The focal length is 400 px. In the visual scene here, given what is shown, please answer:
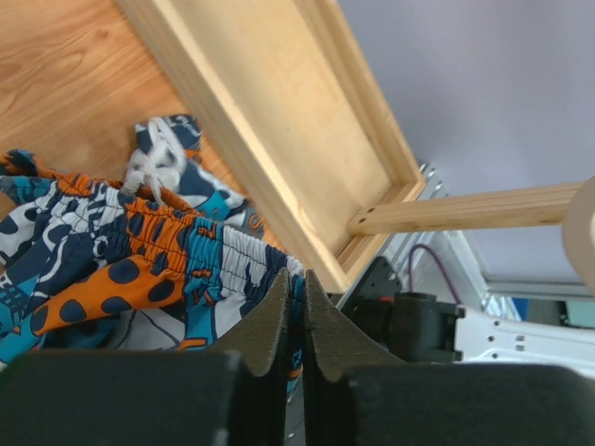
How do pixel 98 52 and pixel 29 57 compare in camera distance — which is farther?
pixel 98 52

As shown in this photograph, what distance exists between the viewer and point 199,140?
16.26 inches

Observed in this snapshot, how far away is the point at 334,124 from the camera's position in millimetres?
557

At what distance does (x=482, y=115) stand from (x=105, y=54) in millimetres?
489

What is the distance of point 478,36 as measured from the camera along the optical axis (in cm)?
50.9

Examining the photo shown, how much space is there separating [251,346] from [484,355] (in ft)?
1.374

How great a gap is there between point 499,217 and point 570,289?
41.2 cm

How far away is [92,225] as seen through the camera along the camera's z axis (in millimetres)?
228

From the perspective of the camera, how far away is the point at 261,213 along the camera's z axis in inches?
18.59

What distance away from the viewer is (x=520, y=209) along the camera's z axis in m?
0.385

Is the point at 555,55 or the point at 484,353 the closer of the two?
the point at 484,353

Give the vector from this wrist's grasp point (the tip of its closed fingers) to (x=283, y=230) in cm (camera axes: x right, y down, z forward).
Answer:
(-1.6, -1.1, 32.0)

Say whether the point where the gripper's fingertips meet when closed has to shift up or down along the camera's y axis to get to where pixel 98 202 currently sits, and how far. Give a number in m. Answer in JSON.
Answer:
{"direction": "up", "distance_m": 0.032}

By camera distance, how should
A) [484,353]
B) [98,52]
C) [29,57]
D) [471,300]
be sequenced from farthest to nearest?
[471,300], [484,353], [98,52], [29,57]

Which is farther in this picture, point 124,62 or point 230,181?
point 230,181

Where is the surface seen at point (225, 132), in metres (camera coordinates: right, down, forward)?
(-0.074, -0.093, 0.416)

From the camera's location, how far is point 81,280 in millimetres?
222

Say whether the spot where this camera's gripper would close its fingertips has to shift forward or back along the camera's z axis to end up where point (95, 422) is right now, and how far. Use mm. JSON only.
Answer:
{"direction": "back", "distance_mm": 119}

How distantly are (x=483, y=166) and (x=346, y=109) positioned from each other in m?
0.246

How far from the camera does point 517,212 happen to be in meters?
0.385

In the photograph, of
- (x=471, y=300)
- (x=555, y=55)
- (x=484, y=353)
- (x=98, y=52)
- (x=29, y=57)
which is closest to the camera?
(x=29, y=57)

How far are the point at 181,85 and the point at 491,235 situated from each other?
0.585 m

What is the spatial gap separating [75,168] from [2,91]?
0.256 ft

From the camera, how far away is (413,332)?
441mm

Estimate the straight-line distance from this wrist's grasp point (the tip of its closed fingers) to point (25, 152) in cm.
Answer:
24.5

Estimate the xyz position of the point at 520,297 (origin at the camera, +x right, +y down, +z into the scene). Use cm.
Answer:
(42.6, 14.3, 76.0)

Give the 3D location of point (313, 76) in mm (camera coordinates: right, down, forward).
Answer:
(21, -195, 537)
